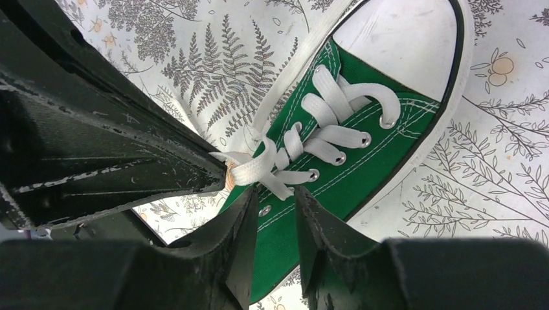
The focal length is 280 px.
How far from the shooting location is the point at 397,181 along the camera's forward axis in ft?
0.594

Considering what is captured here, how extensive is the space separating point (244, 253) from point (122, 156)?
0.066 meters

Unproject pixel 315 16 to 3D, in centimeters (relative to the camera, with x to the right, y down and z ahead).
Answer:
(2.9, -10.6, 20.8)

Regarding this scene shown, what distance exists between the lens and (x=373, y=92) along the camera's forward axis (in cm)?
14.7

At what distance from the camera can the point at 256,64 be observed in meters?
0.231

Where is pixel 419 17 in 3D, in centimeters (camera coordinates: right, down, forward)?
(7.2, -7.2, 14.1)

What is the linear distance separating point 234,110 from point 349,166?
0.400 ft

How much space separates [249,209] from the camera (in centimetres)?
11.4

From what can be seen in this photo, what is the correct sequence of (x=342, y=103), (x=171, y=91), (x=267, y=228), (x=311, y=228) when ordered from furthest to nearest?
(x=171, y=91) > (x=267, y=228) > (x=342, y=103) > (x=311, y=228)

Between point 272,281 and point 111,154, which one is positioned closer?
point 111,154

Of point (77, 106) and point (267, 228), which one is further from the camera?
point (267, 228)

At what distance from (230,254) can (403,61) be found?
131mm

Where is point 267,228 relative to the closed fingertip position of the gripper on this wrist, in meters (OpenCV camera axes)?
(-0.005, 0.026, 0.028)

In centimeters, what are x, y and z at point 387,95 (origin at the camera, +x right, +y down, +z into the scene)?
(5.8, -3.3, 14.6)

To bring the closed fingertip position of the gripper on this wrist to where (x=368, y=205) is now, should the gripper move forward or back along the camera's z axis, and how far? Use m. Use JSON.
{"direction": "forward", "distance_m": 0.035}

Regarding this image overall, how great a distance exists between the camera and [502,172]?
6.46 inches

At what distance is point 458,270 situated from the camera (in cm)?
3.2

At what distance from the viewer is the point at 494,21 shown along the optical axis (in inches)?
6.37

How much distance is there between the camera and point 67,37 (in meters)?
0.101

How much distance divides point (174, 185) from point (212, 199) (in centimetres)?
13.0

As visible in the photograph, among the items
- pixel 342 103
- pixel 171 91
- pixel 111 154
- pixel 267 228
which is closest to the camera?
pixel 111 154

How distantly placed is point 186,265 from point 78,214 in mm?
103

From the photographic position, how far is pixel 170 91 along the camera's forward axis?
0.275 metres

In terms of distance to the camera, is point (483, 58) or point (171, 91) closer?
point (483, 58)

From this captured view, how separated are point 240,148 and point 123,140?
0.135 m

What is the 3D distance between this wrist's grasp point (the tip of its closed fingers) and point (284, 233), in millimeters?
42

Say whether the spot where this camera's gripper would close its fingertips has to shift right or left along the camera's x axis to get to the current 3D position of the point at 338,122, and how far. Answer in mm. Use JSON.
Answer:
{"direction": "right", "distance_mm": 35}
